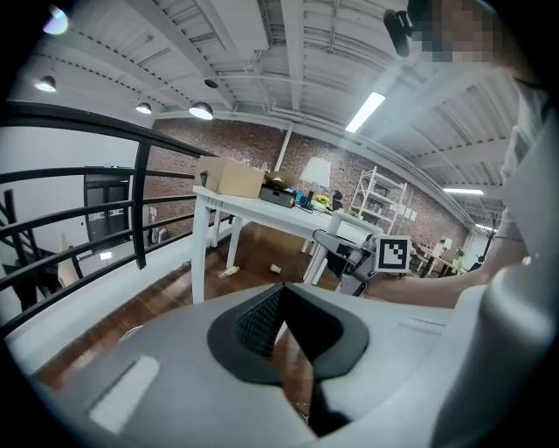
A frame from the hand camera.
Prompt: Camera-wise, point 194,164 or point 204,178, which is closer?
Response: point 204,178

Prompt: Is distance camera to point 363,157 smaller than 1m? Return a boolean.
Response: false

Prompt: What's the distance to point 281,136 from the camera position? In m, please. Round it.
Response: 3.2m

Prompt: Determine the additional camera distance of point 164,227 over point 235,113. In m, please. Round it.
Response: 1.1m

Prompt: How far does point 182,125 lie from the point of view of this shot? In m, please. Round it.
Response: 3.4m

